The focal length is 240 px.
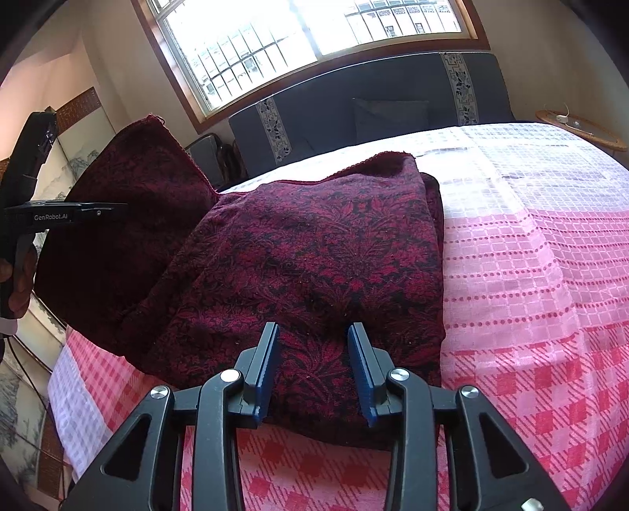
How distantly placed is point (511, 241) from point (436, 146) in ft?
0.832

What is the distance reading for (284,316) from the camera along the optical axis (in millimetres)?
132

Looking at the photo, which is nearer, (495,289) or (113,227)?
(495,289)

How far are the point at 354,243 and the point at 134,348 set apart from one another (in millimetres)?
211

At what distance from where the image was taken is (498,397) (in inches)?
3.24

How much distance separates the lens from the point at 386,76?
84.3 cm

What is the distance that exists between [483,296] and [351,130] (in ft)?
3.820

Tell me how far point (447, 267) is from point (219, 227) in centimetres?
19.7

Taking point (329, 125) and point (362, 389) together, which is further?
point (329, 125)

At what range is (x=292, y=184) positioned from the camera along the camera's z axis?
247 mm

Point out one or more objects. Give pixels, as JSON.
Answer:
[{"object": "bed", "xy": [550, 275]}]

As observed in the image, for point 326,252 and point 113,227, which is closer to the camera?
point 326,252

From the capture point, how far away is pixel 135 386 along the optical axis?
7.23 inches

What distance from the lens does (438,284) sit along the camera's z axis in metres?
0.107

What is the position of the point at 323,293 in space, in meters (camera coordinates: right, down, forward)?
(0.005, 0.015, 0.129)

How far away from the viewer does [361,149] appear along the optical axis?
42.6 centimetres

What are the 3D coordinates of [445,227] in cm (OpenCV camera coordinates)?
(11.7, -3.5, 19.0)

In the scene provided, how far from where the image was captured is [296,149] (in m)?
1.236
